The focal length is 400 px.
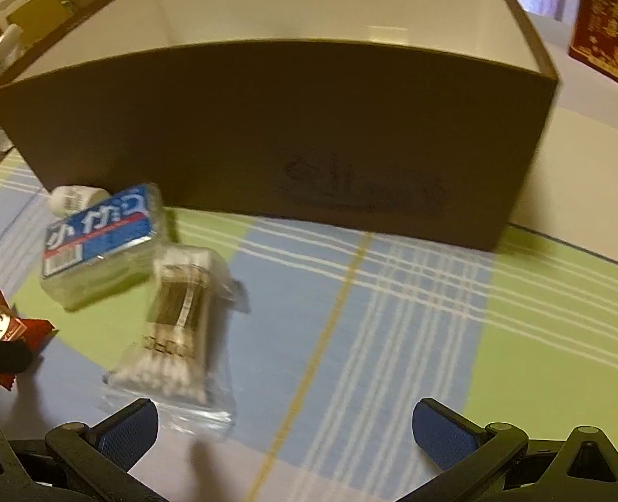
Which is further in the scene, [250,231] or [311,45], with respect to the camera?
[250,231]

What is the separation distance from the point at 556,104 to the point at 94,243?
1.287 ft

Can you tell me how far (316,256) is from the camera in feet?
0.745

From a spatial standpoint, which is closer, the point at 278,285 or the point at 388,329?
the point at 388,329

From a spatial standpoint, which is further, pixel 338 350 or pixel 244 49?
pixel 338 350

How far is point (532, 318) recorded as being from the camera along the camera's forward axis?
0.630 ft

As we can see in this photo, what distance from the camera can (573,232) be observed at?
0.224 metres

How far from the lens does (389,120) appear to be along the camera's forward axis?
0.554 feet

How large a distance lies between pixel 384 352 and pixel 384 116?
0.360 ft

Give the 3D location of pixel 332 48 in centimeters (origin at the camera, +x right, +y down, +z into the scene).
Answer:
(1.0, -8.1, 14.7)

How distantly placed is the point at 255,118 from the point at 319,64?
46mm

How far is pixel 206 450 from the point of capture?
0.165 meters

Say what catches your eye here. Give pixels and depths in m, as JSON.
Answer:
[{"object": "swab bag", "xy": [177, 331], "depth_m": 0.178}]

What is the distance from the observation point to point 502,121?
15.0 centimetres

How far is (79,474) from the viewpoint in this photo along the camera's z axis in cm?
6.0

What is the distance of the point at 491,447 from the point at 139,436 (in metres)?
0.097

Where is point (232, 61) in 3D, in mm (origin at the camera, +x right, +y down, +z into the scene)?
(-32, -84, 162)

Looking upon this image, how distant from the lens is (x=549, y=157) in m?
0.266
